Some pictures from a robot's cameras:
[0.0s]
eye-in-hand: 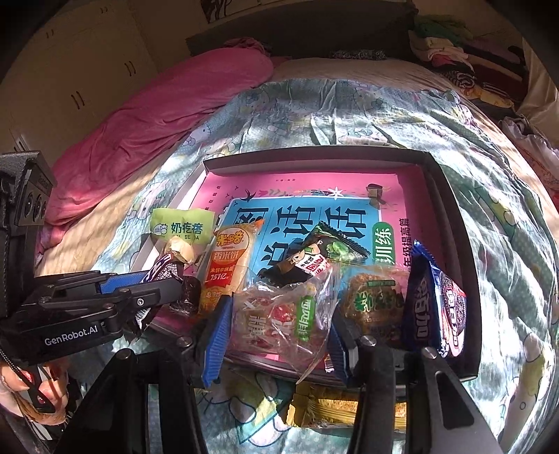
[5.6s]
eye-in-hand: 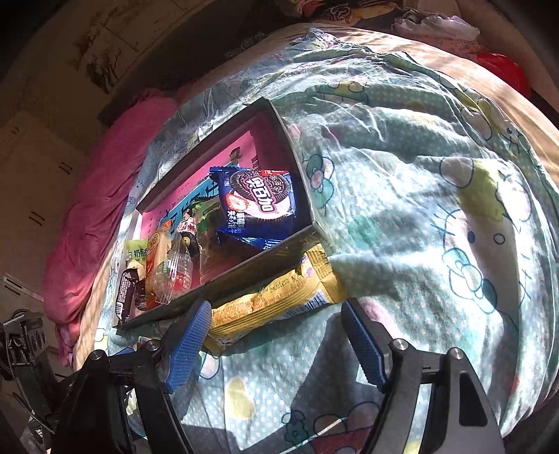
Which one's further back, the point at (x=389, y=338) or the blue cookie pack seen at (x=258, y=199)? the blue cookie pack seen at (x=258, y=199)
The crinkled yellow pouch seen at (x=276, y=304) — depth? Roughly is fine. 0.12 meters
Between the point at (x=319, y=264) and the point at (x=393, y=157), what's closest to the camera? the point at (x=319, y=264)
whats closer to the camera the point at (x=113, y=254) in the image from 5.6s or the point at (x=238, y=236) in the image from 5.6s the point at (x=238, y=236) in the image from 5.6s
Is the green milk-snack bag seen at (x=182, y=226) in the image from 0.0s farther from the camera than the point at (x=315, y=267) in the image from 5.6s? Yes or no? yes
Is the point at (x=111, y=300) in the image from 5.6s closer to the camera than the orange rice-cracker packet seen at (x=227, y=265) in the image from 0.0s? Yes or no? no
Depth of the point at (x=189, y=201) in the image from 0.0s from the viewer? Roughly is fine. 0.27 meters
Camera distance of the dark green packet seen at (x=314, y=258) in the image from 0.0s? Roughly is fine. 0.15 meters
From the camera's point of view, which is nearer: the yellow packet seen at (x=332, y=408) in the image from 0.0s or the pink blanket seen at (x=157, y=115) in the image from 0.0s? the yellow packet
